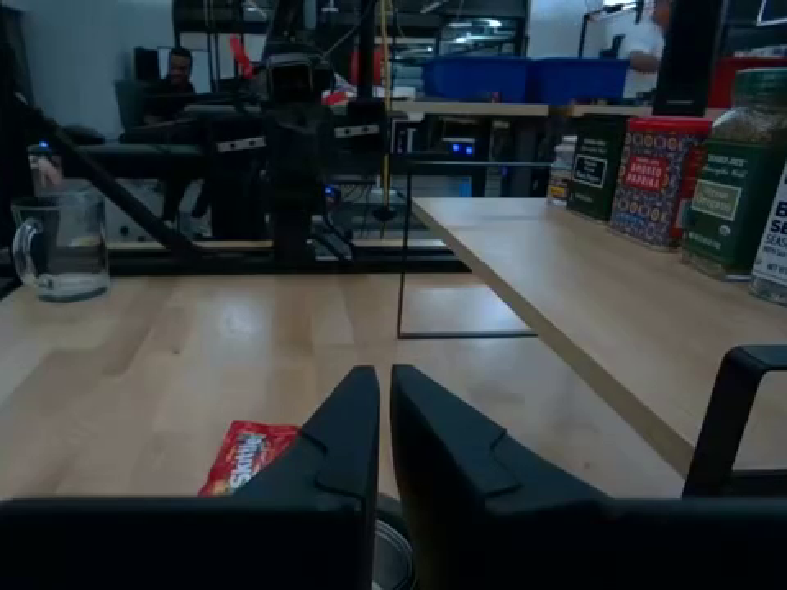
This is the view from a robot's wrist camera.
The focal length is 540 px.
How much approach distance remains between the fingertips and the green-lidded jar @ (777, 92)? 0.184 m.
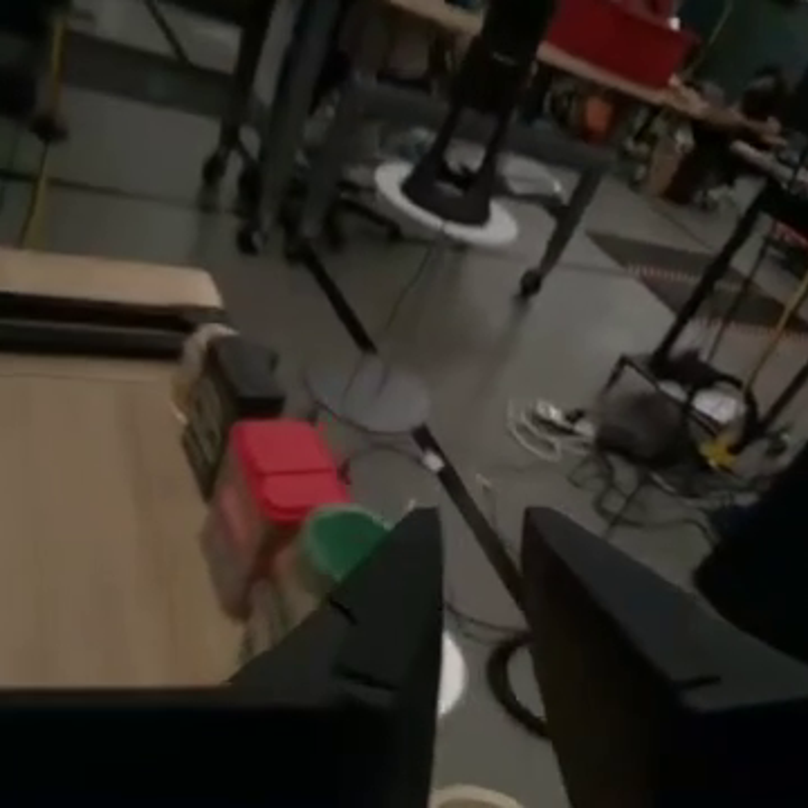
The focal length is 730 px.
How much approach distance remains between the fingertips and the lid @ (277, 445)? 0.236 m.
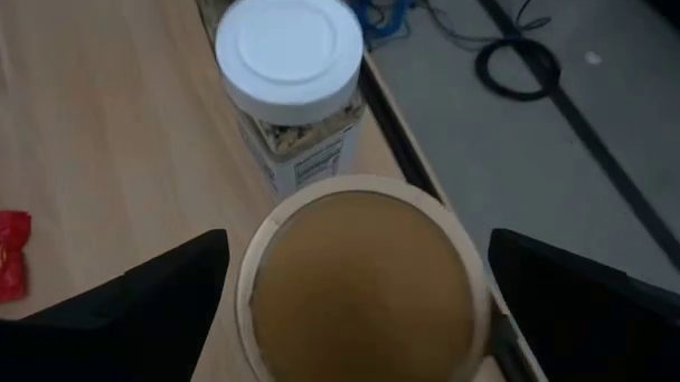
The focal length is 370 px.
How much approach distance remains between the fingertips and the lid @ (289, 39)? 0.023 m.
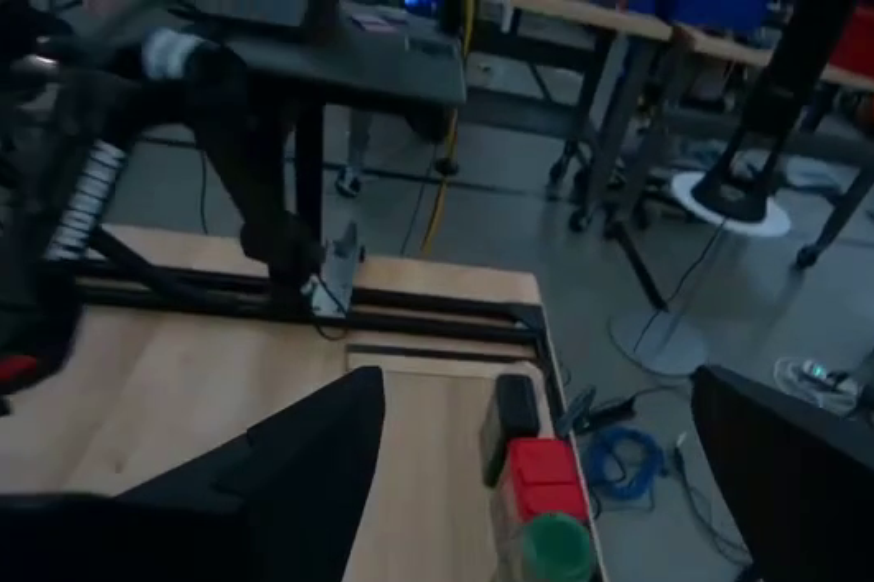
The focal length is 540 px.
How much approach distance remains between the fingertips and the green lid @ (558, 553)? 0.143 m.
